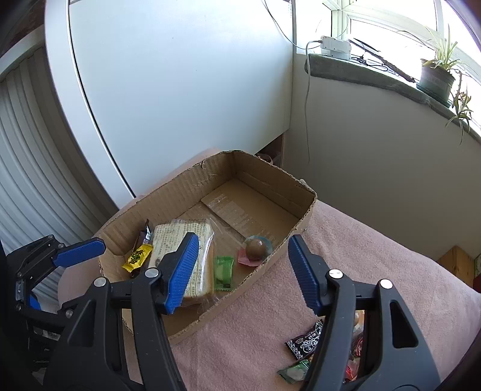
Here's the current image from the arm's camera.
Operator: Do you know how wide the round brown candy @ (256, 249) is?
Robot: Around 2.6 cm.
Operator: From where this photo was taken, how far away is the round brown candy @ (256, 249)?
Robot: Around 21.6 cm.
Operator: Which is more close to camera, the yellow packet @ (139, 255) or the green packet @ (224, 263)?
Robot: The yellow packet.
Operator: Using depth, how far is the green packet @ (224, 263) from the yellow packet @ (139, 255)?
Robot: Around 10.6 cm.
